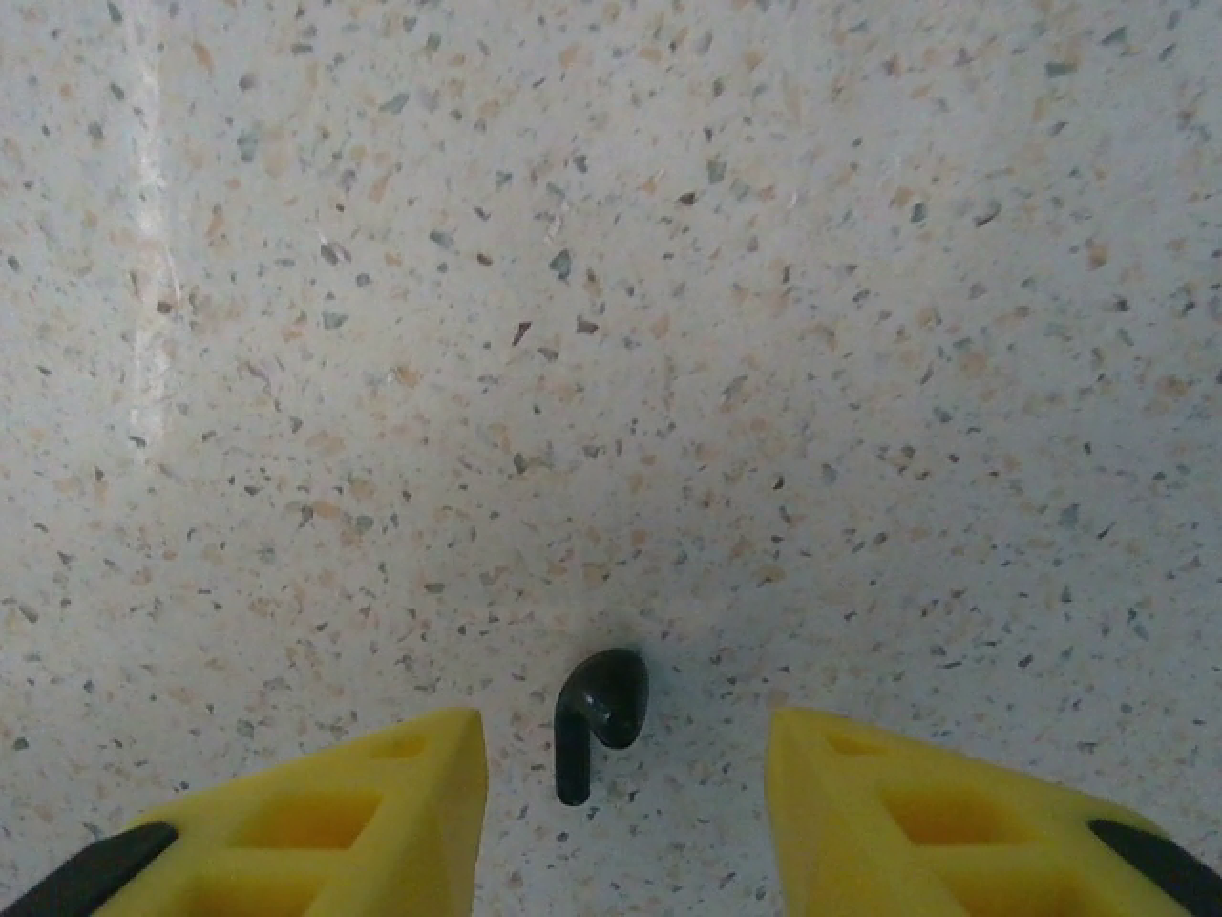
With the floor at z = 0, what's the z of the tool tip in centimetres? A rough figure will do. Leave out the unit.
4
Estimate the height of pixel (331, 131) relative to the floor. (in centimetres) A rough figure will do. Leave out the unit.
0
